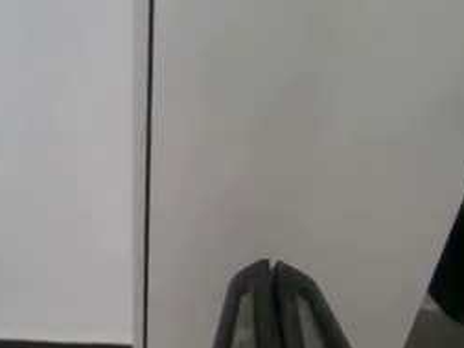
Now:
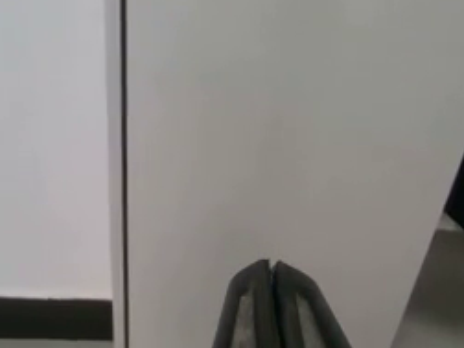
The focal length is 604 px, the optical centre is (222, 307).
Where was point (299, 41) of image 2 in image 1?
[297, 185]
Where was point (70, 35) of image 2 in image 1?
[101, 124]
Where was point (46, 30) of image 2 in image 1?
[80, 120]
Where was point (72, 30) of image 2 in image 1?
[103, 120]
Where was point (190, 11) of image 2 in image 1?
[207, 166]
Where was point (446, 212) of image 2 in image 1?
[430, 294]
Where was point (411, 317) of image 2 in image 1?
out of view
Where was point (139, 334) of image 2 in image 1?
out of view
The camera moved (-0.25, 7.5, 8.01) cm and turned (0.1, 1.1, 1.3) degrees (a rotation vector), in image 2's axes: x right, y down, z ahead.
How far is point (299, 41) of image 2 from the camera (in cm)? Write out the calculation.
In image 1: (297, 185)
Lens distortion: small
Corrected for the turn = (297, 185) rotated by (-0.1, -1.1, -1.3) degrees = (282, 185)
Shift in y = 185 - 41 = 144 px
Pixels from centre = 185 - 307 = -122 px
Depth = (focal length * move down - pixels from centre * move ahead) / shift = (604 * 7.5 - (-122) * 8.01) / 144 = (4530 - (-977.22)) / 144 = 5507.22 / 144 = 38.2 cm
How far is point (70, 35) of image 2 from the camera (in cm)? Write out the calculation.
In image 1: (101, 124)
Lens distortion: small
Corrected for the turn = (101, 124) rotated by (-0.1, -1.1, -1.3) degrees = (85, 127)
Shift in y = 127 - 35 = 92 px
Pixels from centre = 127 - 307 = -180 px
Depth = (focal length * move down - pixels from centre * move ahead) / shift = (604 * 7.5 - (-180) * 8.01) / 92 = (4530 - (-1441.8)) / 92 = 5971.8 / 92 = 64.9 cm
